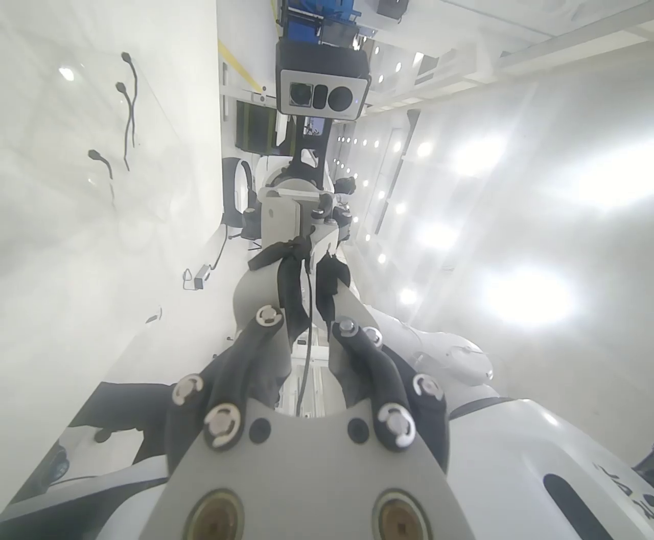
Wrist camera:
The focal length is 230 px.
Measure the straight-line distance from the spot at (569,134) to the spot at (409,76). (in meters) Approximately 3.52 m.
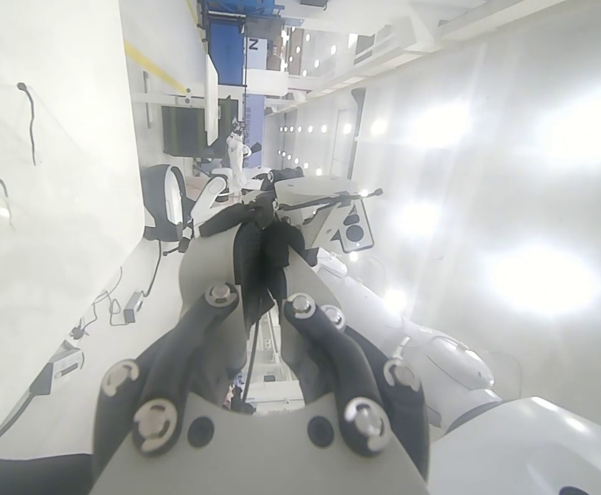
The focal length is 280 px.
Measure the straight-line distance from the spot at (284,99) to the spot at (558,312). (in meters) Approximately 5.71 m.
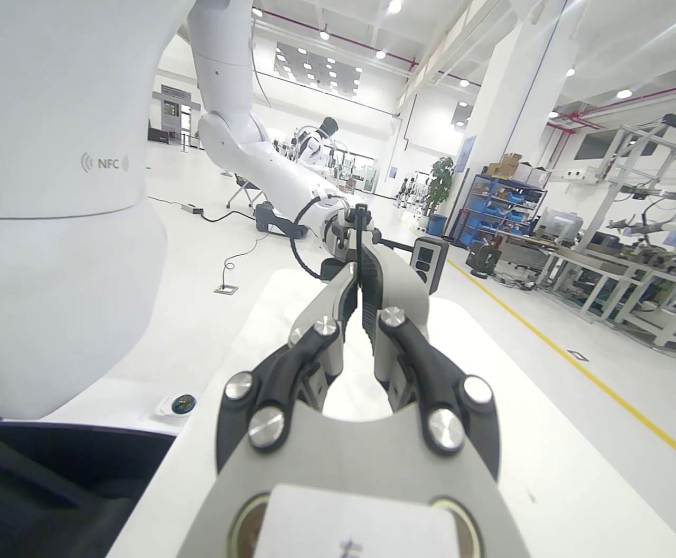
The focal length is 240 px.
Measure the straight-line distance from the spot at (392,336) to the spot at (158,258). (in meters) Approximately 0.32 m.
